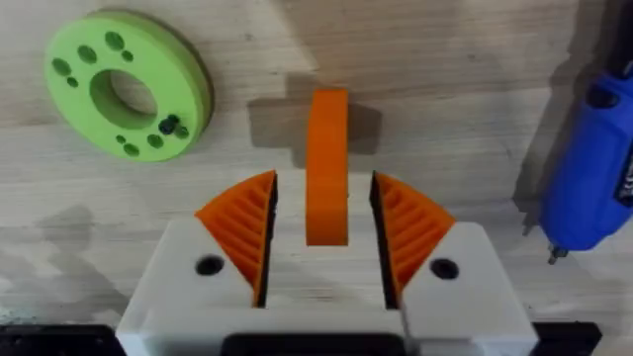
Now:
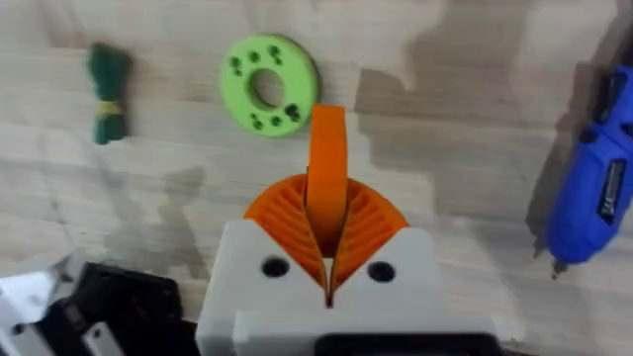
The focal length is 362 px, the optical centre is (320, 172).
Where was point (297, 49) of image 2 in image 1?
[155, 31]
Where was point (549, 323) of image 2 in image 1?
[543, 295]
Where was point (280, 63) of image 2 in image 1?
[131, 58]
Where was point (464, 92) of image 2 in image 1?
[418, 53]
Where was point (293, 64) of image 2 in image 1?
[152, 56]
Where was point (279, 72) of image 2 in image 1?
[133, 72]
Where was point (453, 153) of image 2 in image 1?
[414, 137]
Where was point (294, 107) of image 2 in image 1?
[174, 118]
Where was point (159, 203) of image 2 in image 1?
[47, 253]
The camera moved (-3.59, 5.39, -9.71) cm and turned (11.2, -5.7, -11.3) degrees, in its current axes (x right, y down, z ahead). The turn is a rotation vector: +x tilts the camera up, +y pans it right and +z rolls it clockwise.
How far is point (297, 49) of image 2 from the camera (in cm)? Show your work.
Match in image 1: (155, 31)
Lens distortion: small
Without the rotation = (155, 31) rotated by (-11.2, 5.7, 11.3) degrees = (226, 88)
Parallax in x = 226 - 297 = -71 px
Pixels from centre = 226 - 320 = -94 px
Depth = (focal length * move right - pixels from centre * move ahead) / parallax = (362 * (-3.59) - (-94) * (-9.71)) / (-71) = (-1299.58 - 912.74) / (-71) = -2212.32 / (-71) = 31.2 cm
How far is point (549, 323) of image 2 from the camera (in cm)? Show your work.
Match in image 1: (543, 295)
Lens distortion: small
Without the rotation = (543, 295) rotated by (-11.2, 5.7, 11.3) degrees = (583, 448)
Parallax in y = 448 - 323 = 125 px
Pixels from centre = 448 - 172 = 276 px
Depth = (focal length * move down - pixels from centre * move ahead) / parallax = (362 * 5.39 - 276 * (-9.71)) / 125 = (1951.18 - (-2679.96)) / 125 = 4631.14 / 125 = 37.0 cm
